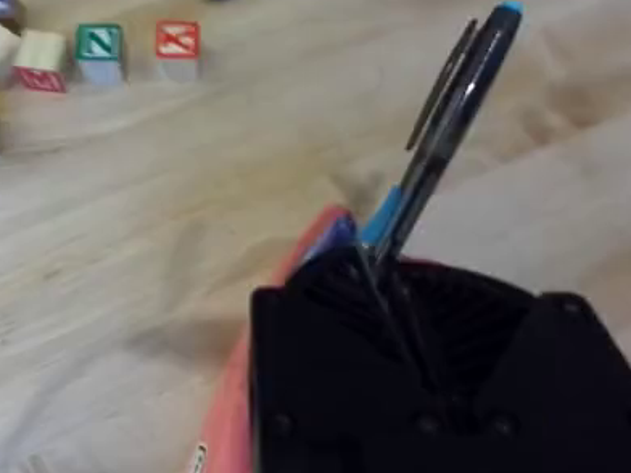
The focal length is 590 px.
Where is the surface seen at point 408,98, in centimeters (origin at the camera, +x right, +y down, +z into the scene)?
(6.7, -10.2, 44.6)

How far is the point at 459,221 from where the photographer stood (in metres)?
0.421

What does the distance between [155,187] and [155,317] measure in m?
0.091

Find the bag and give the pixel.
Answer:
(229, 422)

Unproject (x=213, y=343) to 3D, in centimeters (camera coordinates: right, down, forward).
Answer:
(-6.6, 6.9, 37.1)

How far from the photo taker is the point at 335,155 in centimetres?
42.3

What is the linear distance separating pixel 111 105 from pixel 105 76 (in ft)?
0.068

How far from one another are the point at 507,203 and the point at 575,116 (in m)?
0.092

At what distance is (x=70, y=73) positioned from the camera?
1.321 ft

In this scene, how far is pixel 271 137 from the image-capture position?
42.0cm

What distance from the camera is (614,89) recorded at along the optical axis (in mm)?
473

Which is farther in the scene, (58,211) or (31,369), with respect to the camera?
(58,211)

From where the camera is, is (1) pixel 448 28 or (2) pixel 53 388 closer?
(2) pixel 53 388

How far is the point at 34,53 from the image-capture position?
381mm

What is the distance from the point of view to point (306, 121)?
1.404ft

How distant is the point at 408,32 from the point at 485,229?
164 mm

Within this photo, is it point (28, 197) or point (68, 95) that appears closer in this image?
point (28, 197)

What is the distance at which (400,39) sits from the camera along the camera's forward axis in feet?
1.511
